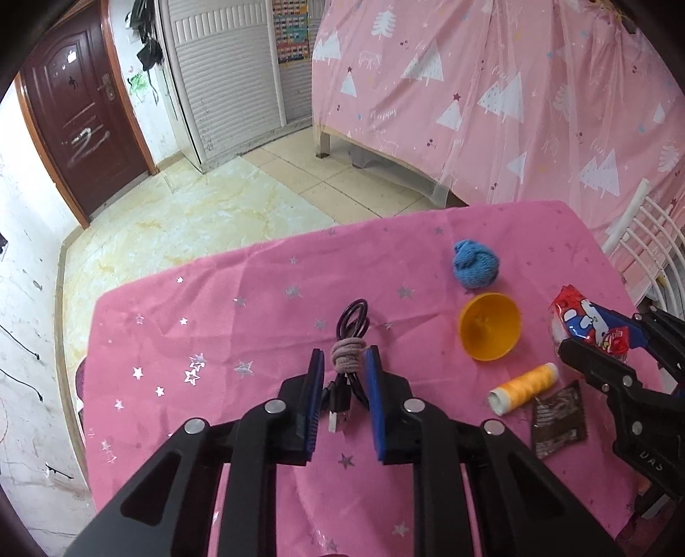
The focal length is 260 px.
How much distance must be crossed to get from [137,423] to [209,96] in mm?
1940

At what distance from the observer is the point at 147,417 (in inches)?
5.09

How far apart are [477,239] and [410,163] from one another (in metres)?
1.123

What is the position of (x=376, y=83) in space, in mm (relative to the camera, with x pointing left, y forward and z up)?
(-161, 986, 1019)

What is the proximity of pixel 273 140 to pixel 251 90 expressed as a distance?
493mm

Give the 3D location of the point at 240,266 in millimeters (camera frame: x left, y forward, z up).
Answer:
(81, 194, 20)

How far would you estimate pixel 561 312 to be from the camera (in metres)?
0.116

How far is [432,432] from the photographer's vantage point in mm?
66

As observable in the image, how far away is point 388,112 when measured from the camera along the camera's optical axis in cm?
106.3

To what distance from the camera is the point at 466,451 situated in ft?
0.209

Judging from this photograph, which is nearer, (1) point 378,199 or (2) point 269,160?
(1) point 378,199

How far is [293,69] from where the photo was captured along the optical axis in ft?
4.819

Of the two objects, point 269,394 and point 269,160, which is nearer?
point 269,394

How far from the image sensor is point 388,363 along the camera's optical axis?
0.507ft

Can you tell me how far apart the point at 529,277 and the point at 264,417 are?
0.226 meters

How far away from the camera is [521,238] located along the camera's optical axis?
213 mm

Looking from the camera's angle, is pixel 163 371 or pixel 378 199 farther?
pixel 378 199

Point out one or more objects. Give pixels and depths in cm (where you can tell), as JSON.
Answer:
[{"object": "pink star cloth", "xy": [214, 321], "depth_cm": 16.9}, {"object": "blue sock ball", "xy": [475, 264], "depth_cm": 16.7}, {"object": "coiled black USB cable", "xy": [349, 343]}, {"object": "orange plastic bowl", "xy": [490, 326], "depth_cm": 14.7}, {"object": "white chair", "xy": [651, 240]}]
